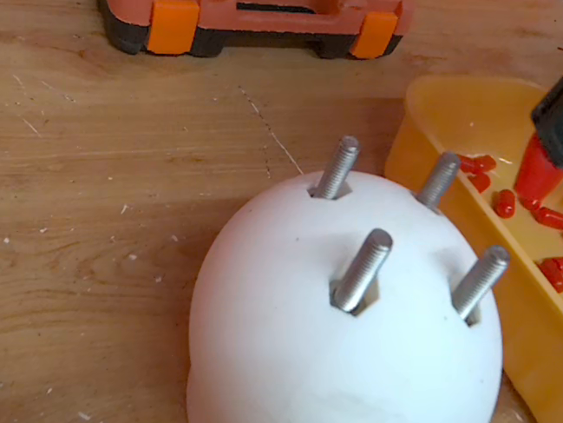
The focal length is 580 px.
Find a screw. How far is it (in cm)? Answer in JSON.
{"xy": [377, 247], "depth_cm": 16.4}
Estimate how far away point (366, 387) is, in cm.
16.8
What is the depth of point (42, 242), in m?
0.296
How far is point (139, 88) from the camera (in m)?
0.411
